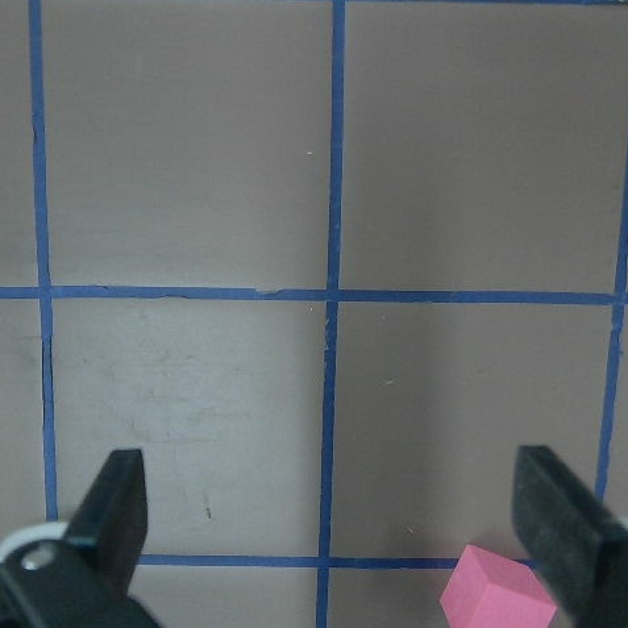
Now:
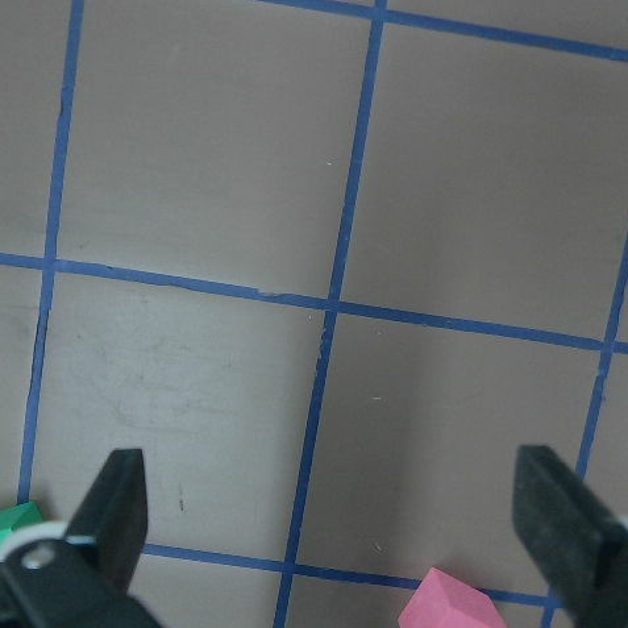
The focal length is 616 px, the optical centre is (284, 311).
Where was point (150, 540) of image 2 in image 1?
[181, 550]
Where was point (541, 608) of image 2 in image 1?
hidden
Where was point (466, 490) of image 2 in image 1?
[493, 463]
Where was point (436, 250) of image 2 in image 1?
[430, 225]
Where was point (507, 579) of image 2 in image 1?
hidden
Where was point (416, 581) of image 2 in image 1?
[454, 560]
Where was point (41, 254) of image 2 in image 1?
[36, 283]
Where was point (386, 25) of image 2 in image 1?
[347, 4]
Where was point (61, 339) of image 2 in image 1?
[67, 364]
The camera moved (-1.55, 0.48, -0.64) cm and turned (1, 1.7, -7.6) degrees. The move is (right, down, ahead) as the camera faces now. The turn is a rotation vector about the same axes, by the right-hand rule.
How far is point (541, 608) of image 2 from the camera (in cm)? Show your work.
In image 1: hidden, so can't triangulate
Depth by eye ≈ 54.9 cm
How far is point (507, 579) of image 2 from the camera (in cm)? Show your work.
In image 1: hidden, so can't triangulate
Depth by eye ≈ 54.6 cm
